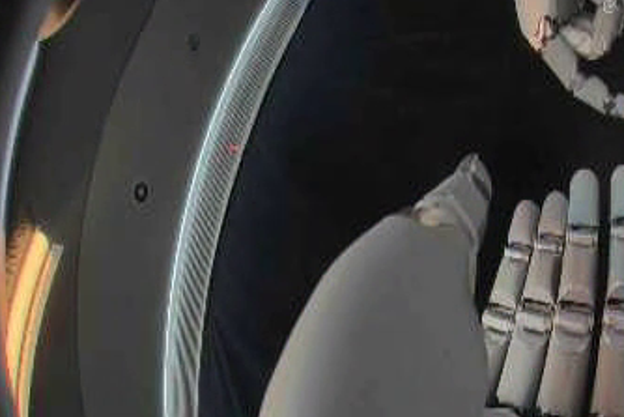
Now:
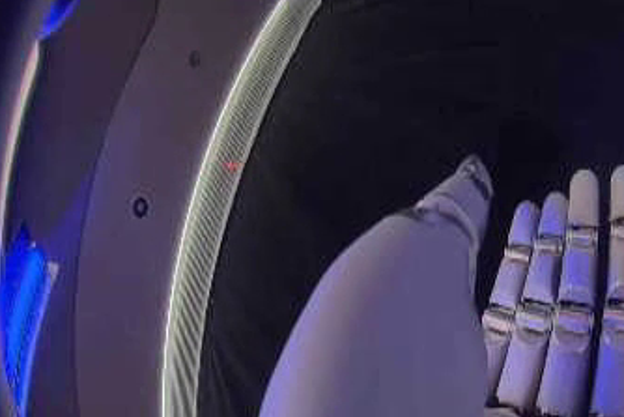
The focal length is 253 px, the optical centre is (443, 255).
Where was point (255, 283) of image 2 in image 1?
[255, 263]
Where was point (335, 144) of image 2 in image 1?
[336, 125]
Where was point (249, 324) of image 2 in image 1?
[250, 304]
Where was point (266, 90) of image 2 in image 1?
[265, 73]
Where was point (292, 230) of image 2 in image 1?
[293, 210]
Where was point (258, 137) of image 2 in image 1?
[258, 119]
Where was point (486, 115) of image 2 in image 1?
[486, 96]
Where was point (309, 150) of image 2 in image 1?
[309, 131]
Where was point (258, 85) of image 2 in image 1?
[258, 67]
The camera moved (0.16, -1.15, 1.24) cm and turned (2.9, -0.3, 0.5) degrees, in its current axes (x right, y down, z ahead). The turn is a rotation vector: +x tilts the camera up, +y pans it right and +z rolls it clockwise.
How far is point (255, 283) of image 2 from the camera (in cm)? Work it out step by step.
Same point in image 1: (255, 263)
Lens distortion: too large to triangulate
Depth by eye ≈ 72.5 cm
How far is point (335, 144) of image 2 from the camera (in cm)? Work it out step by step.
Same point in image 1: (336, 125)
Lens distortion: too large to triangulate
Depth by eye ≈ 73.6 cm
